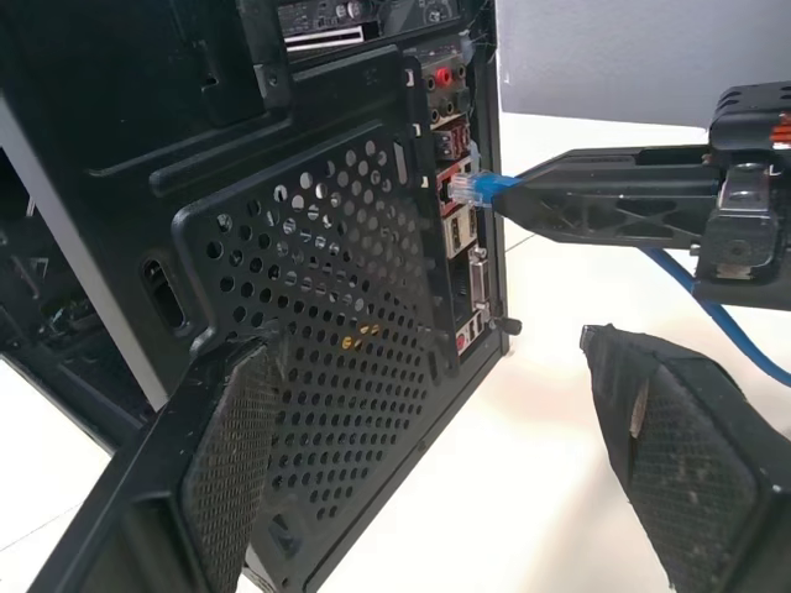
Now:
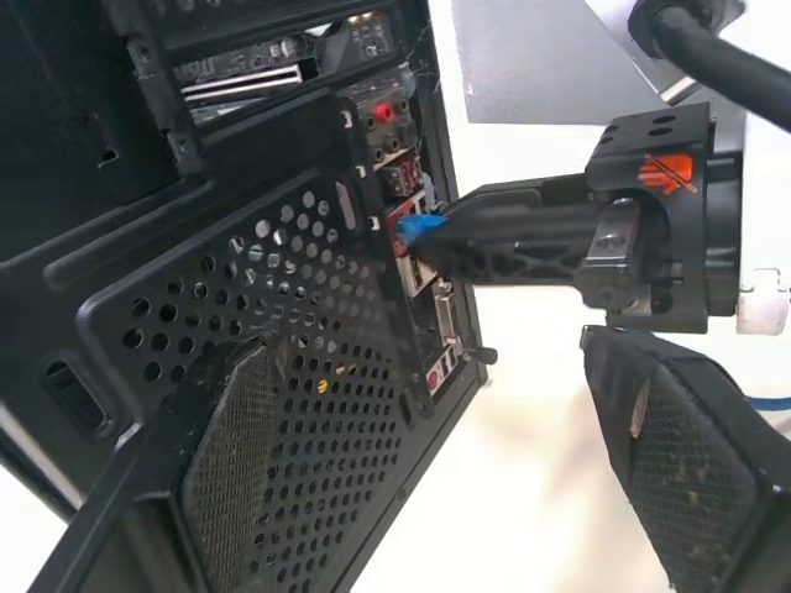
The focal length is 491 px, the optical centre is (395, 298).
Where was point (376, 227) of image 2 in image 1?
[425, 185]
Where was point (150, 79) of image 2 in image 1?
[253, 15]
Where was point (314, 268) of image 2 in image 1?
[368, 214]
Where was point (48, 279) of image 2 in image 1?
[153, 185]
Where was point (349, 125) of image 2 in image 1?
[410, 84]
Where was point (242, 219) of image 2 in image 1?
[314, 157]
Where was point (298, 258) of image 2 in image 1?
[356, 202]
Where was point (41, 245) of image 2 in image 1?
[150, 153]
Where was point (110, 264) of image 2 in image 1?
[202, 180]
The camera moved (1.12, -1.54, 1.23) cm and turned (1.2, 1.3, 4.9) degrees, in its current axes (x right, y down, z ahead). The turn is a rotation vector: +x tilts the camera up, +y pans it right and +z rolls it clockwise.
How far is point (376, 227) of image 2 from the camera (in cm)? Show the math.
In image 1: (425, 185)
Lens distortion: small
With the camera's turn undone = (425, 185) rotated by (-1.2, -1.3, -4.9) degrees = (404, 194)
Parallax in y = 194 - 227 = -33 px
Pixels from centre = 194 - 298 = -104 px
Depth = (focal length × move down - pixels from centre × move ahead) / parallax = (491 × (-1.54) - (-104) × 1.23) / (-33) = (-756.14 - (-127.92)) / (-33) = -628.22 / (-33) = 19.0 cm
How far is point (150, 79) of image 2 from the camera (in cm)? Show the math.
In image 1: (253, 15)
Lens distortion: small
With the camera's turn undone = (253, 15) rotated by (-1.2, -1.3, -4.9) degrees = (219, 40)
Parallax in x = 219 - 150 = 69 px
Pixels from centre = 219 - 395 = -176 px
Depth = (focal length × move right - pixels from centre × move ahead) / parallax = (491 × 1.12 - (-176) × 1.23) / 69 = (549.92 - (-216.48)) / 69 = 766.4 / 69 = 11.1 cm
